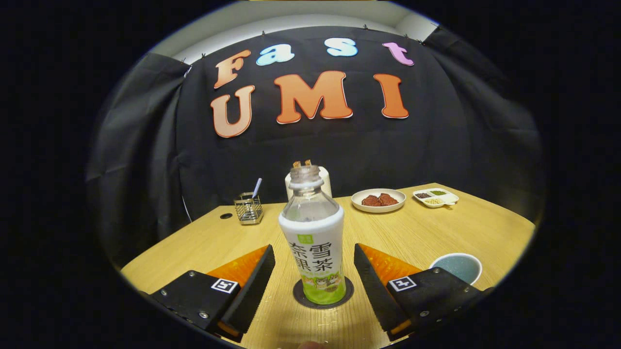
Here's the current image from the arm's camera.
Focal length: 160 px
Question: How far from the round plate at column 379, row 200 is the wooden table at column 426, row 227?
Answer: 0.194 meters.

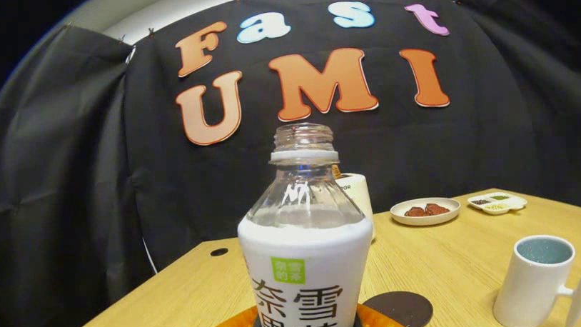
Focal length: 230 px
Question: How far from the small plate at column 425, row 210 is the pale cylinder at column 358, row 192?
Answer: 0.249 meters.

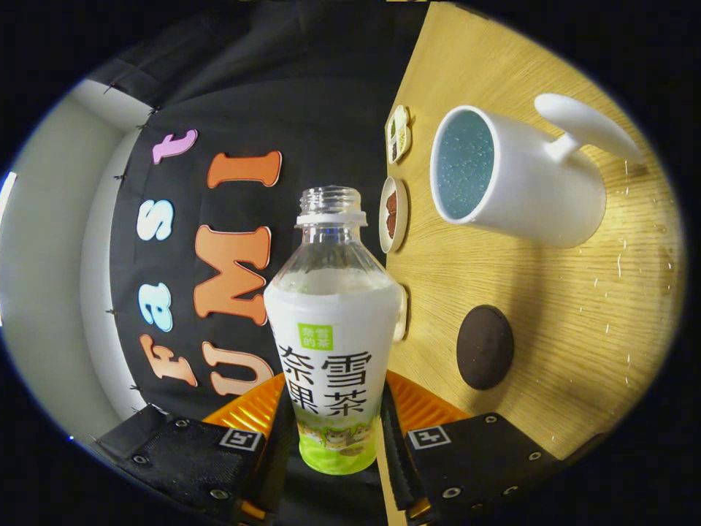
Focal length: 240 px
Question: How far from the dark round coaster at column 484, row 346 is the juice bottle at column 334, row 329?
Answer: 0.186 meters.

